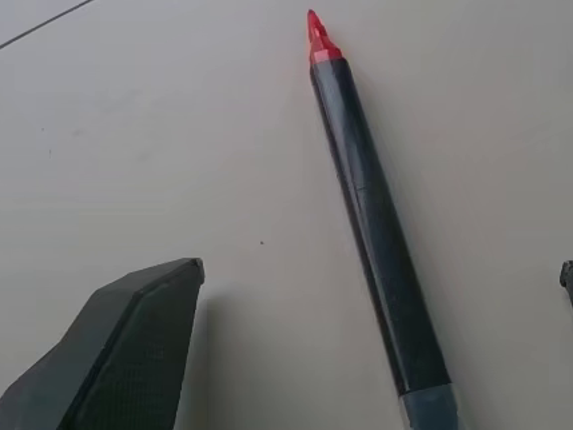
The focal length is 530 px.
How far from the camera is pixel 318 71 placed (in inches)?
4.74

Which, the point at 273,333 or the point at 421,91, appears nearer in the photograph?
the point at 273,333

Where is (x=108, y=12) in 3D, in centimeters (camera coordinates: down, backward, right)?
(-5.5, -15.0, -4.8)

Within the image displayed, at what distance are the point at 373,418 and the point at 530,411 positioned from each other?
28 millimetres

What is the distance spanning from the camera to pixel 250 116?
5.02 inches

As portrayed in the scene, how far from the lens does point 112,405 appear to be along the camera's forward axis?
0.214 feet

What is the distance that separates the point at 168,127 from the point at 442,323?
0.077m

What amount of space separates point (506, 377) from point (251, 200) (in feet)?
0.207

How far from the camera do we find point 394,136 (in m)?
0.121

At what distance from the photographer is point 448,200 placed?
11.2cm

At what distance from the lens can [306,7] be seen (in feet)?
0.466

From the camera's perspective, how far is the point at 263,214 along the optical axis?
0.377 feet

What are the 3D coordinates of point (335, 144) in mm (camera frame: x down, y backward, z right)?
(-15, -112, 11)

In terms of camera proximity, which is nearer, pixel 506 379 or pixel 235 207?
pixel 506 379

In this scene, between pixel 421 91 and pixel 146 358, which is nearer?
pixel 146 358

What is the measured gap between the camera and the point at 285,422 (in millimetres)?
93

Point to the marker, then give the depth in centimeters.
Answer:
[378,263], 9.8 centimeters
